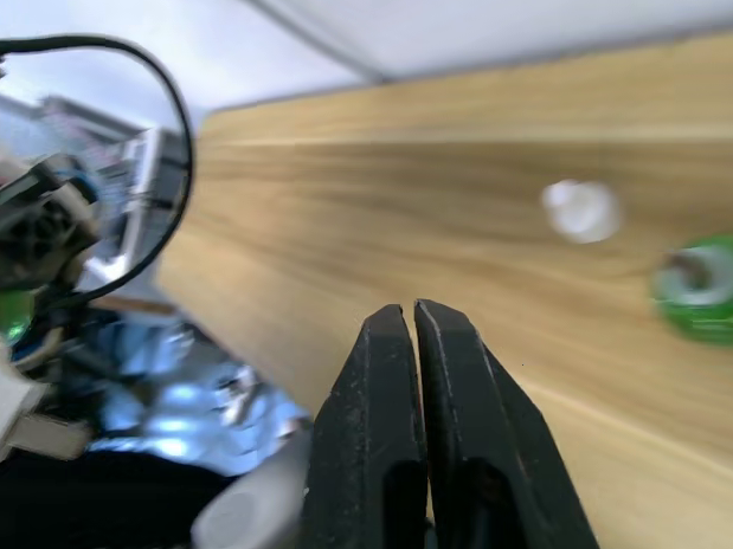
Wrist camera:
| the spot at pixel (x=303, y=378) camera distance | 39 cm |
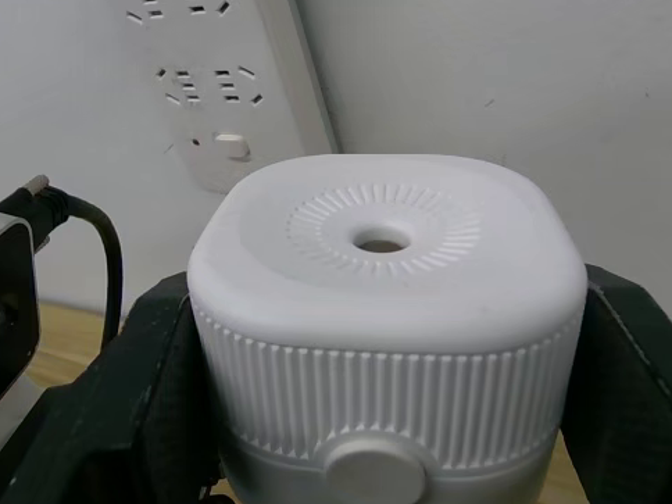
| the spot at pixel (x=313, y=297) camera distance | 7 cm |
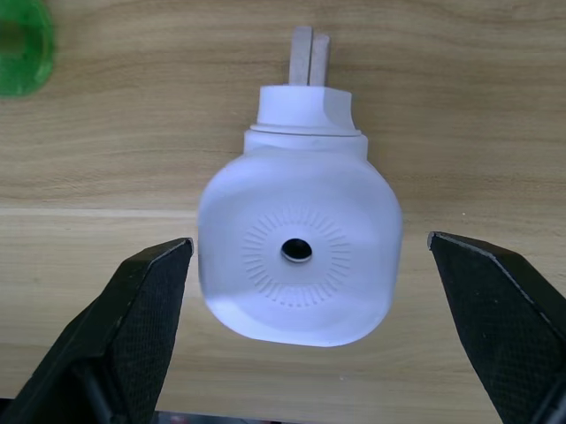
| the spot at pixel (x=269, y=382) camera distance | 15 cm |
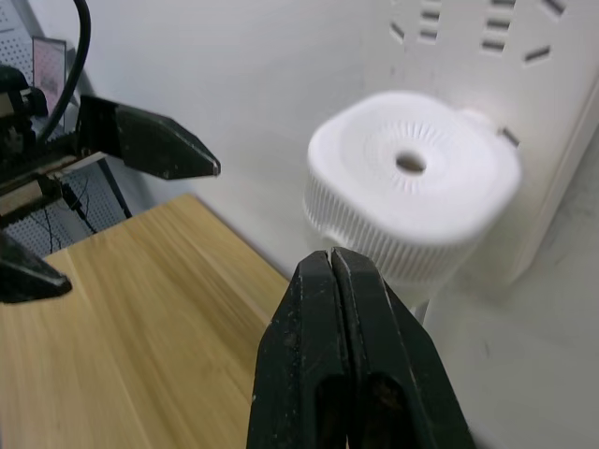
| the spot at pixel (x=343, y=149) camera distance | 12 cm |
